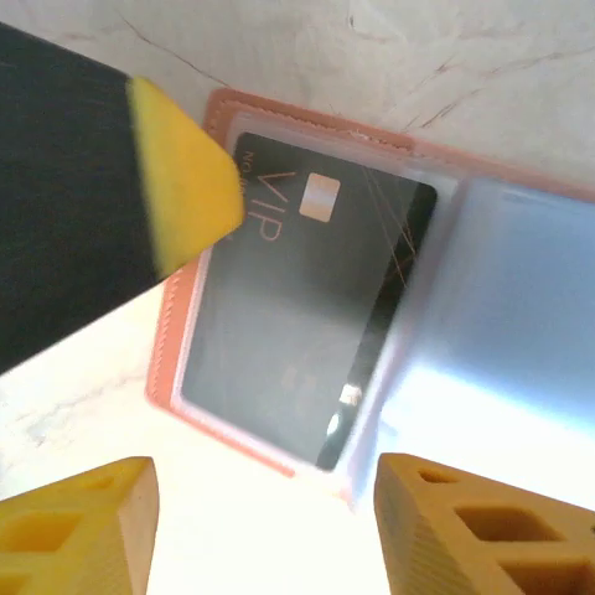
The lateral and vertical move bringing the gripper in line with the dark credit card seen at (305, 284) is 12 mm right and 15 mm up.
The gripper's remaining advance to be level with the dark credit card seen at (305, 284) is 58 mm.
